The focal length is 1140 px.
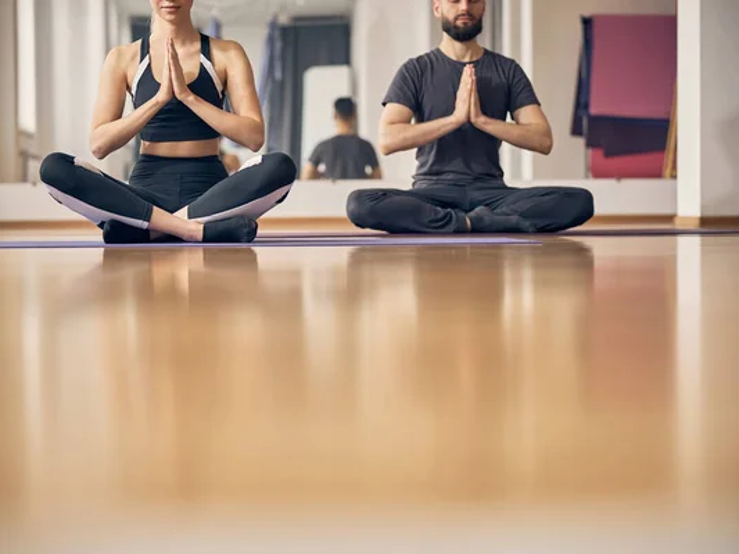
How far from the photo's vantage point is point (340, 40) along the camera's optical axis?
600 cm

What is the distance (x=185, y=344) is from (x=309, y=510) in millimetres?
449

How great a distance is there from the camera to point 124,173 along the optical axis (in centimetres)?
596

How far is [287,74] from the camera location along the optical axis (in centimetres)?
605

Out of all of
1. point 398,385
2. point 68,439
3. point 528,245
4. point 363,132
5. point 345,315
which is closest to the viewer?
point 68,439

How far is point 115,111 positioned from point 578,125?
3.83 meters

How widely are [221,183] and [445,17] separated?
128cm

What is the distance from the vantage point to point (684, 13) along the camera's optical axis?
548 centimetres

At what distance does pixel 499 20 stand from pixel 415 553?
6.15m

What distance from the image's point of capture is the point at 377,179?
6274 mm

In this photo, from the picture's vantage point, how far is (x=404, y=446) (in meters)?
0.44

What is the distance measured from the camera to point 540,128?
12.3 ft

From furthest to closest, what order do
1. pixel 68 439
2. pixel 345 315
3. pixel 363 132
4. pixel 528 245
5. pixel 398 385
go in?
pixel 363 132, pixel 528 245, pixel 345 315, pixel 398 385, pixel 68 439

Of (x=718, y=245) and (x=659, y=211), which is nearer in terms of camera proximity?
(x=718, y=245)

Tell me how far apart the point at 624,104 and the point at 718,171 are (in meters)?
1.29

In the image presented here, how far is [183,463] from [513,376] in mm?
259

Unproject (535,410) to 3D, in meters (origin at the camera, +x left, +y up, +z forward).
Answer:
(-0.08, -0.06, 0.52)

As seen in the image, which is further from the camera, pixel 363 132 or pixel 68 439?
pixel 363 132

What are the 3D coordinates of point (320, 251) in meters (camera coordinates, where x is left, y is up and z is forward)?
(0.11, 0.06, 2.60)

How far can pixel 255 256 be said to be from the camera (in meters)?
2.26

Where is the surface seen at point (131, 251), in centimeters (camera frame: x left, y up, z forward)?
(53, 6, 254)

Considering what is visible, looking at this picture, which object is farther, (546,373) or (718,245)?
(718,245)

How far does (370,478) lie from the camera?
40cm
